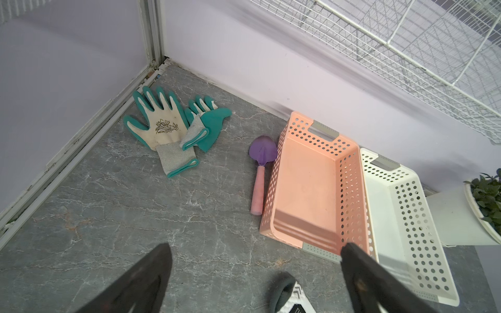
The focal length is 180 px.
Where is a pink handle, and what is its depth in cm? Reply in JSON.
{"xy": [258, 194], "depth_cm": 38.4}
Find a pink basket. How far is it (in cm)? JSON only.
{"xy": [315, 211], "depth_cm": 43.6}
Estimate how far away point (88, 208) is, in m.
0.300
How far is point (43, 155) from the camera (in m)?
0.321
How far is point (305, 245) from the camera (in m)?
0.304
